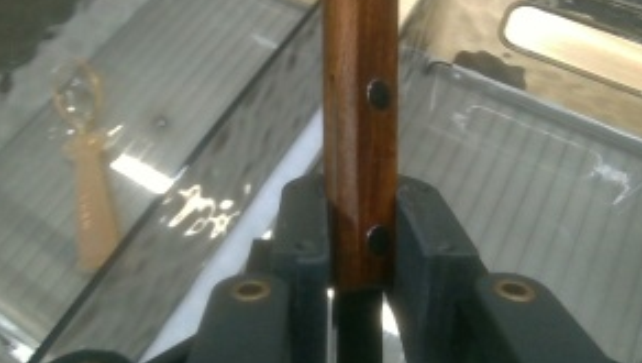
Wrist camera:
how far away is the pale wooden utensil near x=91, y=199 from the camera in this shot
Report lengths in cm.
Roughly 25.8 centimetres.
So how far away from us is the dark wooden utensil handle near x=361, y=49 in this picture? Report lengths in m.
Looks like 0.075 metres.
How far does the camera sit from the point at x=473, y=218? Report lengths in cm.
Approximately 24.6 centimetres.
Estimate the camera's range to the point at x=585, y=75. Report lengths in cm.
Somewhere near 24.8 centimetres.
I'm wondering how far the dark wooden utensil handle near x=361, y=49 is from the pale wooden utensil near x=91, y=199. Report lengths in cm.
Around 22.8 centimetres.
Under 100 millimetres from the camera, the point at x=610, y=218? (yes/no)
no
